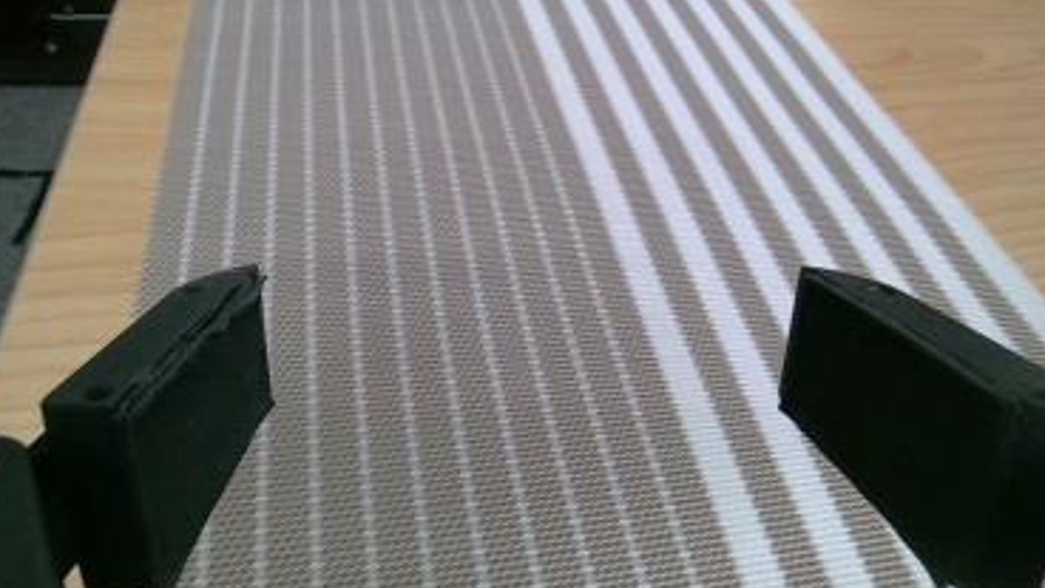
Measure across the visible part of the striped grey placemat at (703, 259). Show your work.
True size ≈ 29.7 cm
Edges: (149, 259), (1006, 259)
Size in pixels = 1006 − 149 = 857 px
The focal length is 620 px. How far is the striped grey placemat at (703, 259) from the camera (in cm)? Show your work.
Distance from the camera = focal length × true size ÷ size in pixels = 620 × 29.7 ÷ 857 = 21.5 cm
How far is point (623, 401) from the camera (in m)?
0.18
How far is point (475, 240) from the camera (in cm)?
20.7
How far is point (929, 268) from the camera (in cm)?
21.6
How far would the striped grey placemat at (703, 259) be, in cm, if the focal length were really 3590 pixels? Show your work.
Distance from the camera = focal length × true size ÷ size in pixels = 3590 × 29.7 ÷ 857 = 124.4 cm
